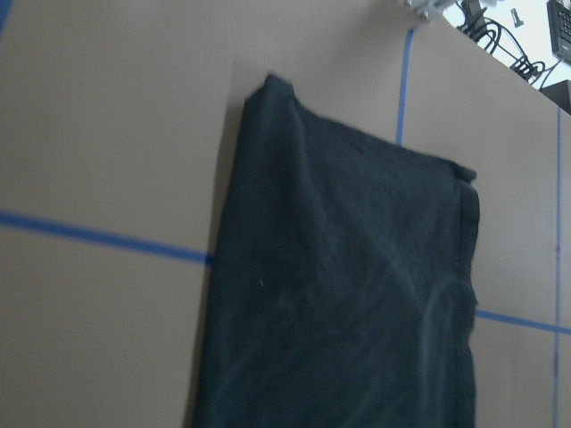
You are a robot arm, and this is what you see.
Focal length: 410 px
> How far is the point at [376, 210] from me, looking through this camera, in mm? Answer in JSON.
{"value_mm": 459}
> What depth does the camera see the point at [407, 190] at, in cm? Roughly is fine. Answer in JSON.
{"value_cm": 49}
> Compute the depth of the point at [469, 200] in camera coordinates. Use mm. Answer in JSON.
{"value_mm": 544}
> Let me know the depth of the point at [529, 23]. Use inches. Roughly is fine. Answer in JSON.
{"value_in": 38}
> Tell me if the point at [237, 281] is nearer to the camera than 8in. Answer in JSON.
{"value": false}
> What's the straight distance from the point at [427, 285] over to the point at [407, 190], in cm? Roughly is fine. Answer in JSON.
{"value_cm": 11}
